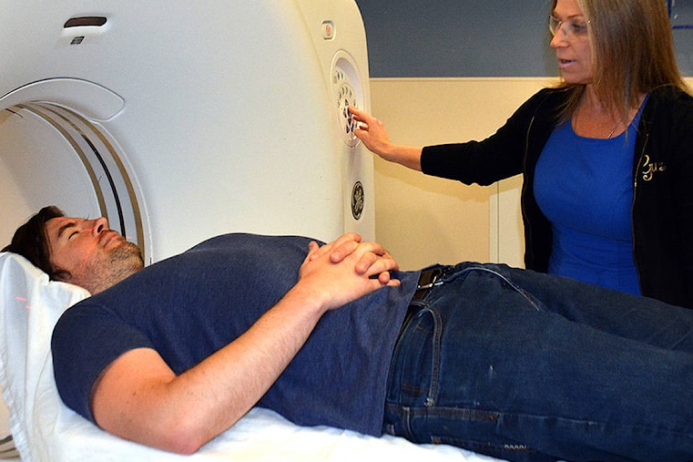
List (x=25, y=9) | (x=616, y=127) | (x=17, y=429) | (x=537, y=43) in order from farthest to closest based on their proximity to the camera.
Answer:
(x=537, y=43) > (x=616, y=127) > (x=17, y=429) > (x=25, y=9)

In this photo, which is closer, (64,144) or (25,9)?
(25,9)

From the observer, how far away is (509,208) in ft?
9.09

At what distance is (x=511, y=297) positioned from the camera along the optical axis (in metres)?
1.26

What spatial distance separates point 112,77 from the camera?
1497mm

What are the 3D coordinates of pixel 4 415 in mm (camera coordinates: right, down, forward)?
(-675, 363, 1614)

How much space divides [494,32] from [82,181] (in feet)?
6.16

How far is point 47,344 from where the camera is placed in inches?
53.5

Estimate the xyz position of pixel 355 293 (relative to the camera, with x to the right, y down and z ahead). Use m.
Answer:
(0.01, 0.10, 1.25)

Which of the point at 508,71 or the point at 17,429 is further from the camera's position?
the point at 508,71

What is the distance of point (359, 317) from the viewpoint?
1236 mm

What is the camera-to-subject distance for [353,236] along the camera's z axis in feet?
4.51

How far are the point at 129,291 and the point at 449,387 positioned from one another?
52cm

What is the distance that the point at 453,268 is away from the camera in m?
1.37

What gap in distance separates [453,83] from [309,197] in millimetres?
1624

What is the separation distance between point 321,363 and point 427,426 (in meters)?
0.18

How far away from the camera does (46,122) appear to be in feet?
5.69

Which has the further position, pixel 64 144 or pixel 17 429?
pixel 64 144

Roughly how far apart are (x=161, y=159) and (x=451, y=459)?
90 cm

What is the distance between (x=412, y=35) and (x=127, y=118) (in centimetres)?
188

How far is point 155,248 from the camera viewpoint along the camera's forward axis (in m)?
1.76

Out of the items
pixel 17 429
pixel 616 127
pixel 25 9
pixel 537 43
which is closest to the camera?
pixel 25 9

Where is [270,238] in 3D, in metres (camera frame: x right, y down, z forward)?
(-0.14, 0.01, 1.52)
